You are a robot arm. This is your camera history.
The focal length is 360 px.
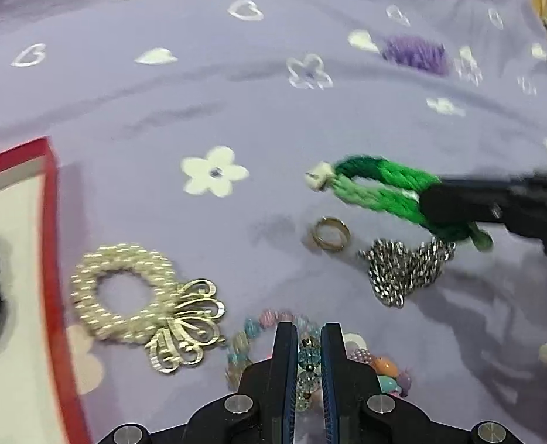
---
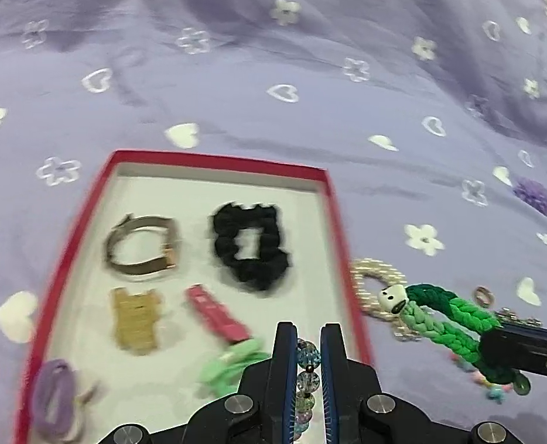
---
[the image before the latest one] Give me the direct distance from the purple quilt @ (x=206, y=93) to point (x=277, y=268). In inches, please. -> approx 6 inches
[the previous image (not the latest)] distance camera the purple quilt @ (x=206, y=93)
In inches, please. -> The purple quilt @ (x=206, y=93) sits about 11 inches away.
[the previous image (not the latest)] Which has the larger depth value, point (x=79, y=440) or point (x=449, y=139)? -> That's point (x=449, y=139).
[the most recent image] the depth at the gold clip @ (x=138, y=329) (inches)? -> It's about 8 inches away.
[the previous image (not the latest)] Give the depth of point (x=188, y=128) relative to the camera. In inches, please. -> Estimated at 10 inches.
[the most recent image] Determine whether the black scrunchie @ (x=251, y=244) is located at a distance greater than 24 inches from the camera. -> no
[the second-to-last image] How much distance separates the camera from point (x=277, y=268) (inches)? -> 8 inches from the camera.
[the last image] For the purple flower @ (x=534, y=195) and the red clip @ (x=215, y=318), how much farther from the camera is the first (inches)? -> Close to 8 inches.
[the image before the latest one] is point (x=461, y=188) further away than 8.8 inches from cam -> no
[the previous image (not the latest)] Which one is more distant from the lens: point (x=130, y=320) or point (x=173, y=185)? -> Point (x=173, y=185) sits farther back.
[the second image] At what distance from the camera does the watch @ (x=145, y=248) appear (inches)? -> It's roughly 11 inches from the lens.
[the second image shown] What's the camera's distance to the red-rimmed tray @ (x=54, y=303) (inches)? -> 8 inches or so.
